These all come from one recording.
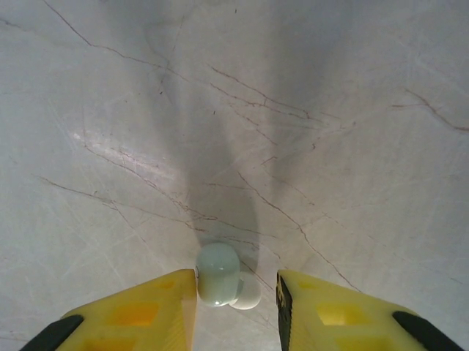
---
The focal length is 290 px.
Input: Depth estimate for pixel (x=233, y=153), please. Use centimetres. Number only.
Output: 8.9
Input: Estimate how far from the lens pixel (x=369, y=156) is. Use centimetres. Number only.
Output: 8.5
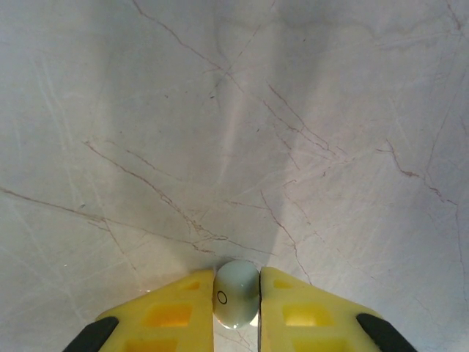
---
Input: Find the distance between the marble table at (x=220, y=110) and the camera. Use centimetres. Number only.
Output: 7.6
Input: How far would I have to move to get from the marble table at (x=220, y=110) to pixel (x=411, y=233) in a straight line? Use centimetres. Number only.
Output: 11.1
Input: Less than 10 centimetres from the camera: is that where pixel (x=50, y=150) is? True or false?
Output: true
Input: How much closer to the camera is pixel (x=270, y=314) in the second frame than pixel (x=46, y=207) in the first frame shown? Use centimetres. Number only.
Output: 3.9
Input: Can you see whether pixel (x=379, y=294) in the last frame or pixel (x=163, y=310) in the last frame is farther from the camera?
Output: pixel (x=379, y=294) in the last frame
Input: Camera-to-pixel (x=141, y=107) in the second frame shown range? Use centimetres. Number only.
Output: 6.8
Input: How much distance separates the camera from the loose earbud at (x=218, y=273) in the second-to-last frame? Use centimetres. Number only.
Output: 9.3
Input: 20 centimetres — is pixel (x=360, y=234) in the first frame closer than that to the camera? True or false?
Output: true
